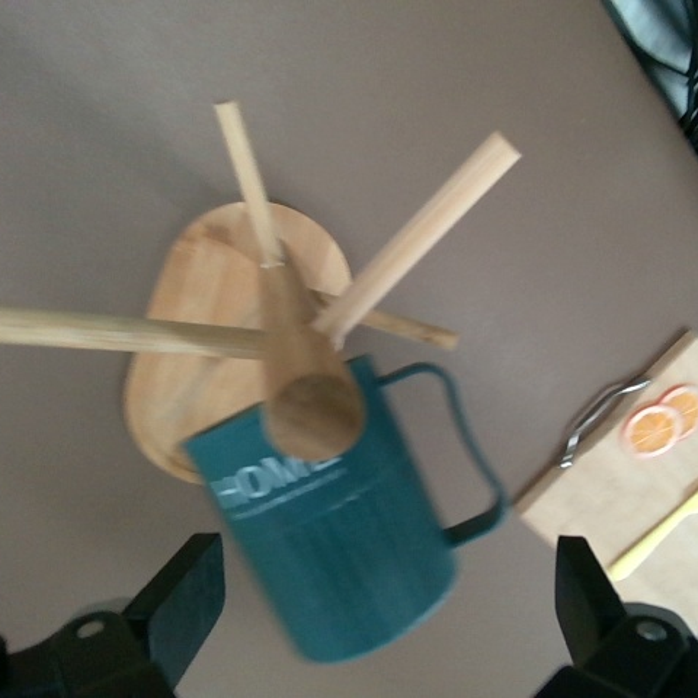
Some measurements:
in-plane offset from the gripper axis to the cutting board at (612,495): Right: 19.4 centimetres, then down: 10.9 centimetres.
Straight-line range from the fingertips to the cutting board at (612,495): 44.0 centimetres.
